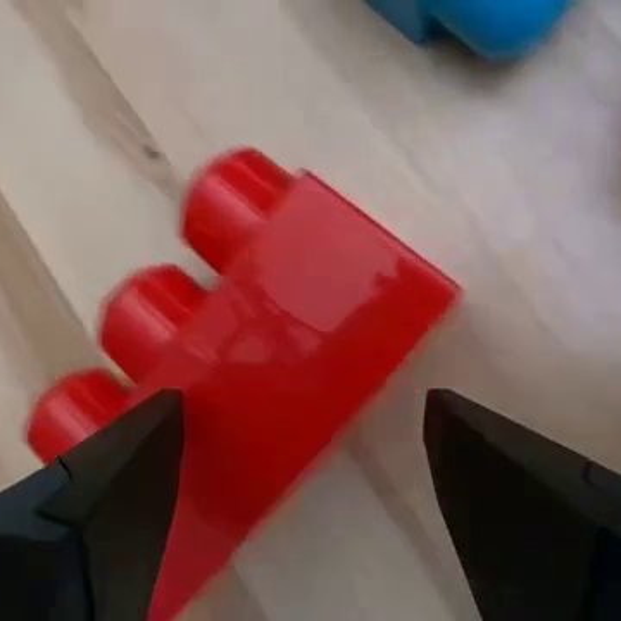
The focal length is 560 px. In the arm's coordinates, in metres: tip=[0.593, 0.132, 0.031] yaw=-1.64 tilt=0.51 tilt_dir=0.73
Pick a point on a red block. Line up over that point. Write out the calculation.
Red block: at (283, 328)
Spot straight below the gripper: (303, 407)
Gap right in the picture: about -0.002 m
Gap up in the picture: about 0.016 m
Picture right, in the arm's axes = (cos(yaw), sin(yaw)) = (cos(-1.64), sin(-1.64)) = (-0.069, -0.998)
Picture up, in the arm's axes = (-sin(yaw), cos(yaw)) = (0.998, -0.069)
Move = gap right * picture right + gap up * picture up = -0.002 * (-0.069, -0.998) + 0.016 * (0.998, -0.069) = (0.016, 0.001) m
New position = tip + move = (0.593, 0.132) + (0.016, 0.001) = (0.609, 0.133) m
Length of the move = sqrt(0.016^2 + 0.001^2) = 0.016 m
Lined up before the move (within 0.02 m)? 0.016 < 0.02, so yes
